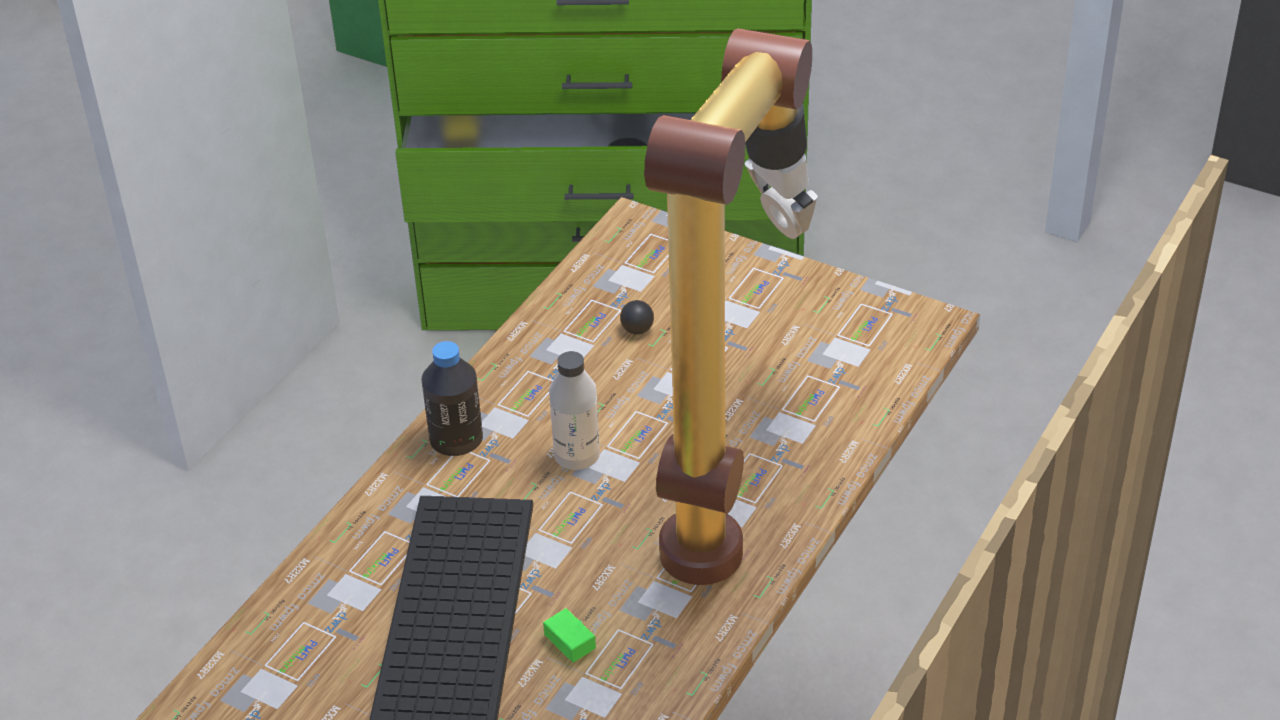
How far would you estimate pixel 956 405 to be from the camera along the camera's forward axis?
149.61 inches

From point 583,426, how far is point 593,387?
4.8cm

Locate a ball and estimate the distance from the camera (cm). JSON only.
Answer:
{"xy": [637, 317], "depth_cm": 252.0}

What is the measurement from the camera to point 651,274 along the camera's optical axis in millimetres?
2636

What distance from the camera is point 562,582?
2245 millimetres

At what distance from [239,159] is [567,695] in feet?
5.61

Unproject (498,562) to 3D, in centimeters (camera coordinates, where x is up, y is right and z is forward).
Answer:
(-22.3, -15.6, 225.1)

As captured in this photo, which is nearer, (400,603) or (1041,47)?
(400,603)

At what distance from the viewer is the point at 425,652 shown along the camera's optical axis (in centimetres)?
215.5

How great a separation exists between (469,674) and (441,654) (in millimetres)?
42

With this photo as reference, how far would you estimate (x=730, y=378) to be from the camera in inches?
97.80

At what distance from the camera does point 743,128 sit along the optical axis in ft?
6.38

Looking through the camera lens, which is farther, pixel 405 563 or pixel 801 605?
pixel 801 605

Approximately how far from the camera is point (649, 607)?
221.4 centimetres

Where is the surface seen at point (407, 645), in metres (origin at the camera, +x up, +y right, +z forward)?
(-0.302, -0.246, 2.162)

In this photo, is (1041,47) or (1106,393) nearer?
(1106,393)

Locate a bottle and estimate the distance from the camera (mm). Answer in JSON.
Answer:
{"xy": [451, 402], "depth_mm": 2340}

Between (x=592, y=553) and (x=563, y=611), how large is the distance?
0.361 feet

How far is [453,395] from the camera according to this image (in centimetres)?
233.4
